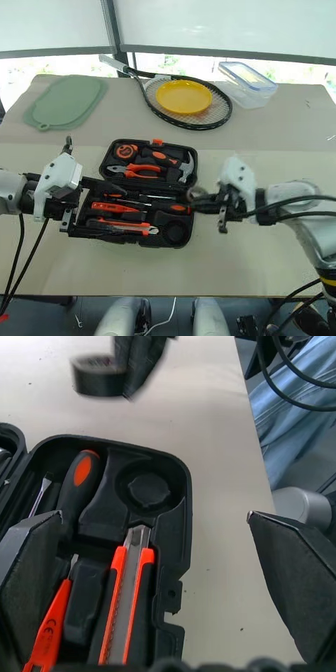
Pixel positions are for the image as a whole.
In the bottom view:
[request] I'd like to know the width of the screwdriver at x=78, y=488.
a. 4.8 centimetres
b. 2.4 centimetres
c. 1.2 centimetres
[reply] b
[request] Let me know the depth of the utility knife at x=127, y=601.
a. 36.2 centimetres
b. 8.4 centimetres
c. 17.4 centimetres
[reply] c
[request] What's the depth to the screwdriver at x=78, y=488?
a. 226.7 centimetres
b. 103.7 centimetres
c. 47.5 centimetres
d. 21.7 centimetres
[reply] d
